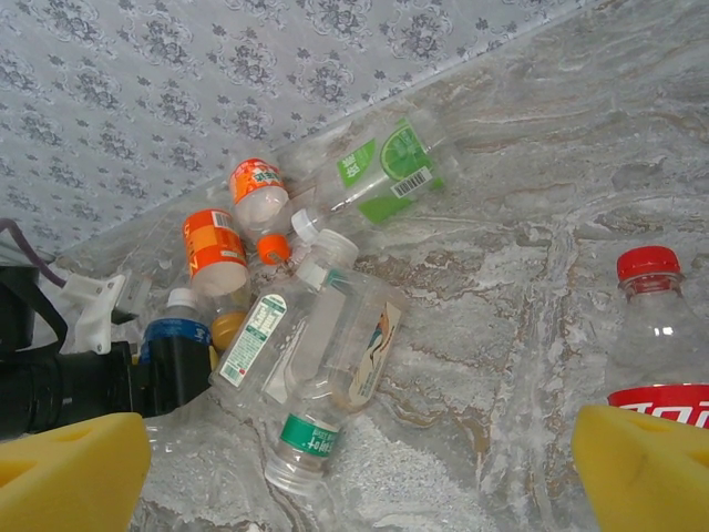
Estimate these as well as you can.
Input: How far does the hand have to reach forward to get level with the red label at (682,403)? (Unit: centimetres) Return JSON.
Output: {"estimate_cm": 8}
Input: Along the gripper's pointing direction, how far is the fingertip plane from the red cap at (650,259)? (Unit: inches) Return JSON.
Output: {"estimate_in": 6}
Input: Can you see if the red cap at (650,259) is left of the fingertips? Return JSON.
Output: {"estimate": false}
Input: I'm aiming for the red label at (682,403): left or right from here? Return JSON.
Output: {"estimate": "right"}
